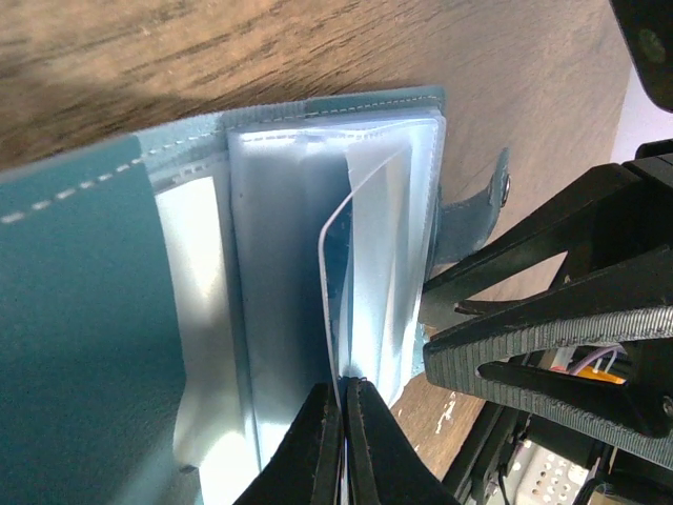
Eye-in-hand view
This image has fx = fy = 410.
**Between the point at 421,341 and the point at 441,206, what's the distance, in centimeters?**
5 centimeters

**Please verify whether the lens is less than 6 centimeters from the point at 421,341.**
nope

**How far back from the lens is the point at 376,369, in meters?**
0.12 meters

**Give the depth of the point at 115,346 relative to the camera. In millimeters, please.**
64 millimeters

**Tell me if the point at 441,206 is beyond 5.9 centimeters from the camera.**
yep

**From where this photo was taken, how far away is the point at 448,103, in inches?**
5 inches

